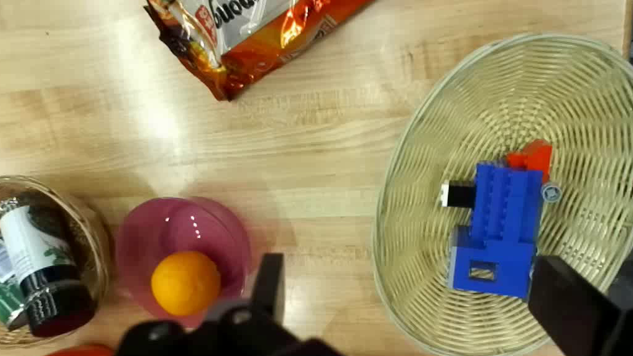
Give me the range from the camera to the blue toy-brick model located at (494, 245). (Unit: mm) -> 296 millimeters.
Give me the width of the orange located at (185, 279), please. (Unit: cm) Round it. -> 5 centimeters.
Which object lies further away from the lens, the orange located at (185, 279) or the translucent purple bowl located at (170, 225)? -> The translucent purple bowl.
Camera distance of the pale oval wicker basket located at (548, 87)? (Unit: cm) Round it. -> 31 centimeters.
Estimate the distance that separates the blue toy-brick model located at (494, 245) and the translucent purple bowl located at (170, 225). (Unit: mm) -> 285 millimeters.
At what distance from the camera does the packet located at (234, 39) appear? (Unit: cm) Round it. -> 31 centimeters.
